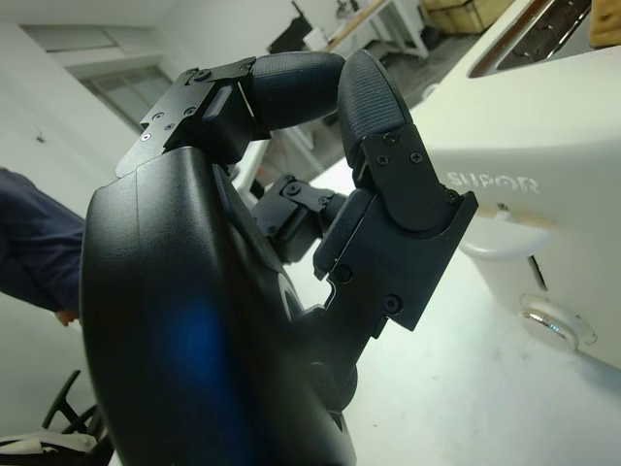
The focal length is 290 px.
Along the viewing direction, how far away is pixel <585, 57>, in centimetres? It's 10.0 cm away.
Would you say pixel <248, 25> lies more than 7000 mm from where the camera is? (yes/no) No.
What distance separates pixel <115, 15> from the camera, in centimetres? 262.1 cm.
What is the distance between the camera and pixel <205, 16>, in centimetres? Pixel <205, 16> sits about 300.8 cm away.
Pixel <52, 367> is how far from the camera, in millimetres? 1564 mm or so.
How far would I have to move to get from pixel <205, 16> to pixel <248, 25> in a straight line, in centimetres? About 47.6 cm.
